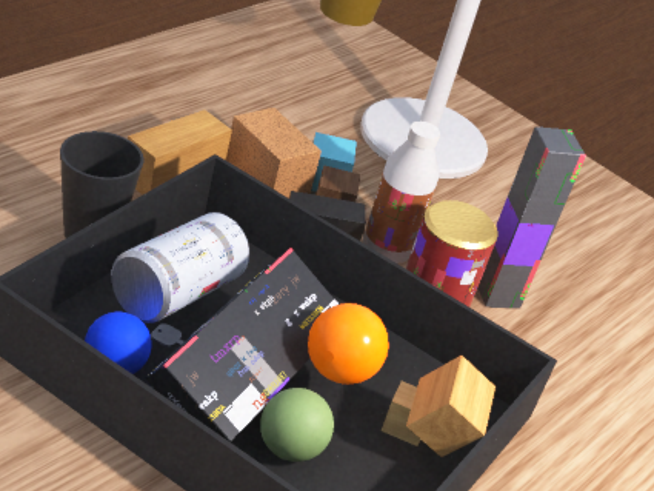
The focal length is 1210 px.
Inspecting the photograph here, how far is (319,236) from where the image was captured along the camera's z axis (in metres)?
1.181

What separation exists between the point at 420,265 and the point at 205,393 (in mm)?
288

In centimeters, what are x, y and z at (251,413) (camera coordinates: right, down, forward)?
(-6.2, 13.8, 99.4)

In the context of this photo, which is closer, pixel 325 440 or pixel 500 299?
pixel 325 440

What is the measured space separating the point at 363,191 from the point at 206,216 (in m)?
0.294

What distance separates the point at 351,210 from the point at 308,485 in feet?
1.110

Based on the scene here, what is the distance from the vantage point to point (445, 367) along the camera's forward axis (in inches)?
40.51

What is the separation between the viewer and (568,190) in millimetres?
1163

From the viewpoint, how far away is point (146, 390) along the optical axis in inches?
37.25

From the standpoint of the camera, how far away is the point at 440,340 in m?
1.149

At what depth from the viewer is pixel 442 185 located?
1409mm

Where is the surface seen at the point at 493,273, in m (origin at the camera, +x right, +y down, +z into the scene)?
(0.170, 0.028, 1.233)

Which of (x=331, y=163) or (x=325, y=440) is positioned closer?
(x=325, y=440)

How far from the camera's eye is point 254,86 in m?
1.487

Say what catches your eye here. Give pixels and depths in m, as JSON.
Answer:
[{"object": "block", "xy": [179, 146], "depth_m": 1.254}, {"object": "box", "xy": [530, 216], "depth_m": 1.176}, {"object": "can", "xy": [179, 267], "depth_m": 1.037}]

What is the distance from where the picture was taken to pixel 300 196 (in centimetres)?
123.9

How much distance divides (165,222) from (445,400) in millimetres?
365
